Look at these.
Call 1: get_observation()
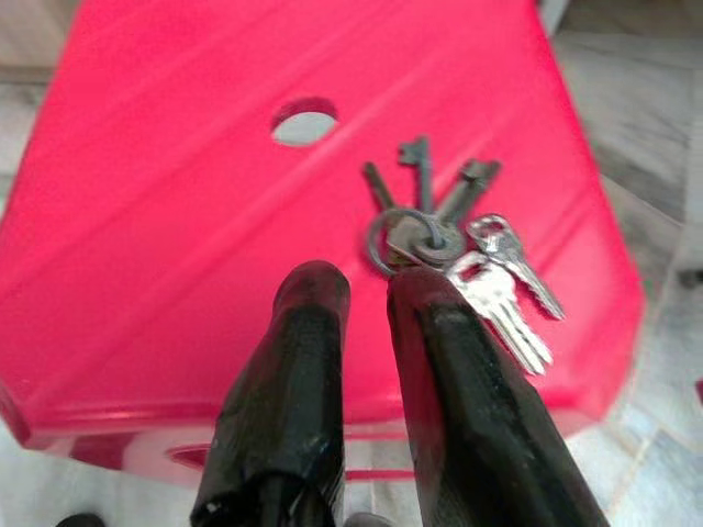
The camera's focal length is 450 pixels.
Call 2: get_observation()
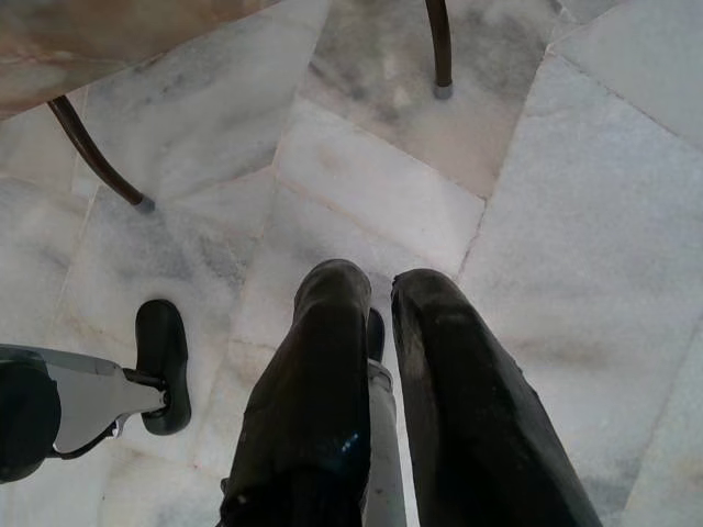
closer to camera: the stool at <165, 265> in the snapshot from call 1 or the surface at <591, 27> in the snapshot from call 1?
stool at <165, 265> in the snapshot from call 1
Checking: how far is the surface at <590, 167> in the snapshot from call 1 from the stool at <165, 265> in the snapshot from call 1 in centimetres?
18.6
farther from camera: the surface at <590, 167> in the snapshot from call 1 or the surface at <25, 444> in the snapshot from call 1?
surface at <590, 167> in the snapshot from call 1
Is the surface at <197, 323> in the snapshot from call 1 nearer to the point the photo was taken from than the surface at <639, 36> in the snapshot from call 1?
yep
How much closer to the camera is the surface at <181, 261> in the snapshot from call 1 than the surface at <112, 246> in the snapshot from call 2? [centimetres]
49.3
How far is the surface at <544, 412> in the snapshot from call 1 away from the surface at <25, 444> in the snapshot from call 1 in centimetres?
17.5
